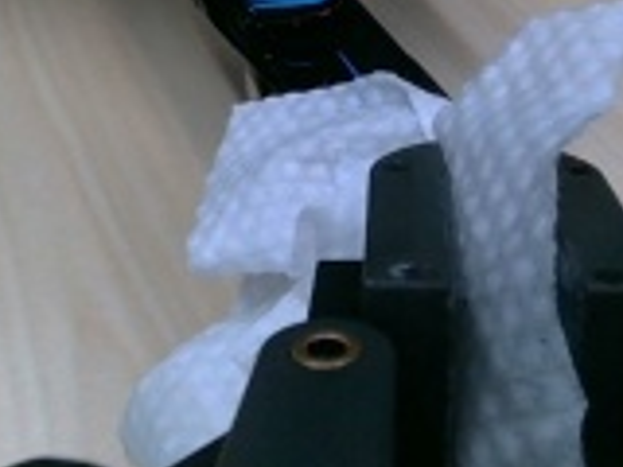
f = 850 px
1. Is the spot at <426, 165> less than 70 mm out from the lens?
No
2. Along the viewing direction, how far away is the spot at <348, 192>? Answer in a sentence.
The z-distance from the camera to the spot at <348, 192> is 99 mm.
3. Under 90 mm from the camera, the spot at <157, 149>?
No
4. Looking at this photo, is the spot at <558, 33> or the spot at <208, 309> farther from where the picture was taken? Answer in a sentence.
Depth comparison of the spot at <558, 33> and the spot at <208, 309>: the farther is the spot at <208, 309>.
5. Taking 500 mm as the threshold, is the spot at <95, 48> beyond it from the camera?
No
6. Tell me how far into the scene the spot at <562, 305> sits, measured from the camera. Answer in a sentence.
Measured from the camera, the spot at <562, 305> is 76 mm away.
